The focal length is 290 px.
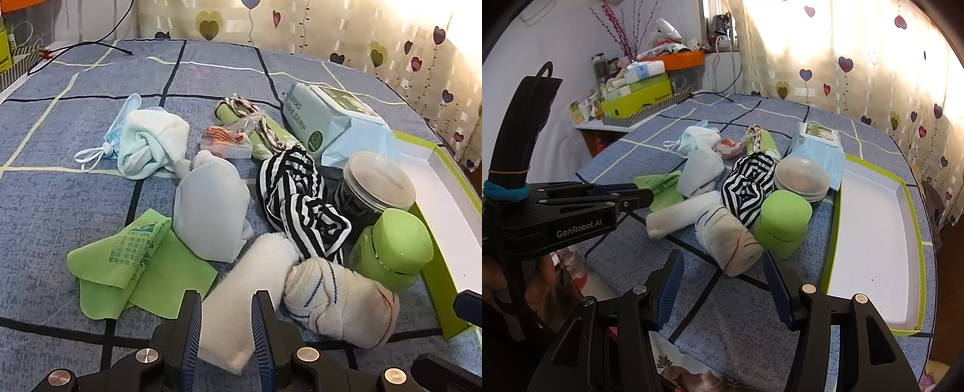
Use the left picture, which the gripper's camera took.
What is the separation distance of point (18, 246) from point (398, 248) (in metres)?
0.288

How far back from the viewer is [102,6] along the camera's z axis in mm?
586

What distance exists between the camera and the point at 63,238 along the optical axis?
0.198m

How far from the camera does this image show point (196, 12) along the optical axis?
576 millimetres

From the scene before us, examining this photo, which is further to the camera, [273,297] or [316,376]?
[273,297]

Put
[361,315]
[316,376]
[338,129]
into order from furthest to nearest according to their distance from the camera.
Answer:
[338,129]
[361,315]
[316,376]

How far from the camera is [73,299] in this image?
0.165m

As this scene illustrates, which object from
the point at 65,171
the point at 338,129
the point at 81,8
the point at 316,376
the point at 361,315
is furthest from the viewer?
the point at 81,8

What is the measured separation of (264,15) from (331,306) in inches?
26.21

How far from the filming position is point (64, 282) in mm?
172

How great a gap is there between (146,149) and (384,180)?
0.674 feet

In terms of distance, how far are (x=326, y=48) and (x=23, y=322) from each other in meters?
0.824

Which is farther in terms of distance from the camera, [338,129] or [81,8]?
[81,8]

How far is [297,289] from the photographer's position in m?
0.171

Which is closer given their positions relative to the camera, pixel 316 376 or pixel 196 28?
pixel 316 376

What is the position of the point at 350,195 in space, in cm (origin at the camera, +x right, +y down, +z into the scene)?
(9.1, -0.2, 23.0)

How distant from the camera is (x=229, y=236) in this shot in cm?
20.0

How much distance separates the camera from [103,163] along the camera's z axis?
265mm

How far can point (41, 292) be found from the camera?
0.531 feet

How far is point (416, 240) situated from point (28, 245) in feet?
0.987

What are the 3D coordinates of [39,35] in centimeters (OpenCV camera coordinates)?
(-49.6, -42.8, 52.1)

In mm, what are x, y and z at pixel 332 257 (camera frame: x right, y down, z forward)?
(69, 44, 205)

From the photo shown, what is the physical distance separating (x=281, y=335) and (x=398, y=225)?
151 millimetres
